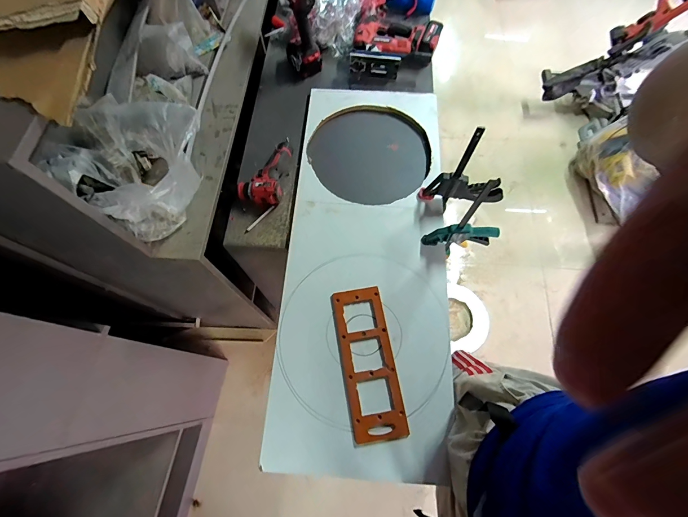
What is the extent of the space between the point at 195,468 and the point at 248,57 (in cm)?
145.7

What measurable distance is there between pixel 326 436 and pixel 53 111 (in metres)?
0.710

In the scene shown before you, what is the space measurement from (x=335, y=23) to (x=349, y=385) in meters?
1.073

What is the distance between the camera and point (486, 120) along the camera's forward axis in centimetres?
186.6

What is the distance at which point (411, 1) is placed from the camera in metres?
1.130

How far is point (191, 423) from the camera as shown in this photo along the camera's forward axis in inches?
46.45

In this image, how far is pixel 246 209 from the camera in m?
0.893

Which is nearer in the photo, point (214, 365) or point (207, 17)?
point (207, 17)

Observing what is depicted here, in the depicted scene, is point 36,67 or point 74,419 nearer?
point 36,67

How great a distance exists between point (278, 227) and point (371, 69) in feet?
1.929

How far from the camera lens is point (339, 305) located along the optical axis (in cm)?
76.7

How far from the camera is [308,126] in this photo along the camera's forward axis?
3.195 ft

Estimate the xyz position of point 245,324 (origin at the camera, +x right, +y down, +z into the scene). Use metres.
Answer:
(-0.431, 0.290, 1.445)

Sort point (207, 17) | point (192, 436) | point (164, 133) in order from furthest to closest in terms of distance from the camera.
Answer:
point (192, 436) → point (207, 17) → point (164, 133)

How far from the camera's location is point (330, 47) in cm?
107.2

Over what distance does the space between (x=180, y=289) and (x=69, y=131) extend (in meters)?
0.486

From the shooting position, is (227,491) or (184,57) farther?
(227,491)

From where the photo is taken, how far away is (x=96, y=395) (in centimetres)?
79.9

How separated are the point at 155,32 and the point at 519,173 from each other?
1.660m

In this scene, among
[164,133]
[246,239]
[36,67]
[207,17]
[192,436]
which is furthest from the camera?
[192,436]

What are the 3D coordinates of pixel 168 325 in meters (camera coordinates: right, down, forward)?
(-0.699, 0.267, 1.318)

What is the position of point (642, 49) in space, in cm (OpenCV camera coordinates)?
(139.7, -97.8, 154.5)

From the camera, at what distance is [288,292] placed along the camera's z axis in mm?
760
